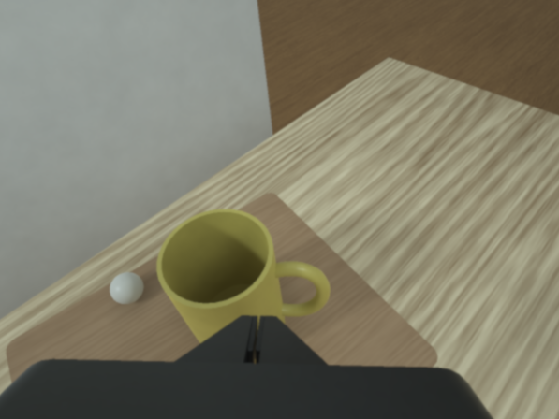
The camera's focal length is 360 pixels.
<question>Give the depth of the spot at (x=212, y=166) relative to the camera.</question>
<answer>~0.900 meters</answer>
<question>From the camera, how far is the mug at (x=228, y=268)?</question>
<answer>~0.308 meters</answer>
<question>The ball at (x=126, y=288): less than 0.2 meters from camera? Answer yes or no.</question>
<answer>no</answer>
